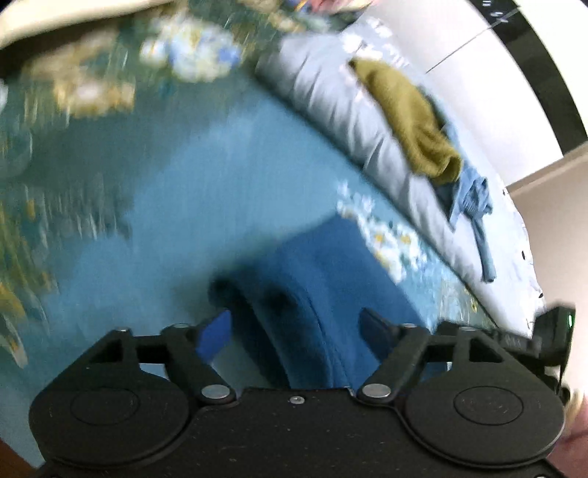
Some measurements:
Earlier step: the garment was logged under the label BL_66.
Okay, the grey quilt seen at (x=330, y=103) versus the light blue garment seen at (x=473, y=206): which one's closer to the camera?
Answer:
grey quilt
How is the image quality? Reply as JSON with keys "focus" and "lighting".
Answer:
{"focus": "soft", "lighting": "dim"}
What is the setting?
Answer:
It looks like a bed with a flowered cover and some clothes on it.
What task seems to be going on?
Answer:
A dark blue piece of cloth seems to be being handled or folded with the gripper.
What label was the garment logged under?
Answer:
The garment was logged under the label BL_66.
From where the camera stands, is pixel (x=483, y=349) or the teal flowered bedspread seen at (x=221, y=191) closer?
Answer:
pixel (x=483, y=349)
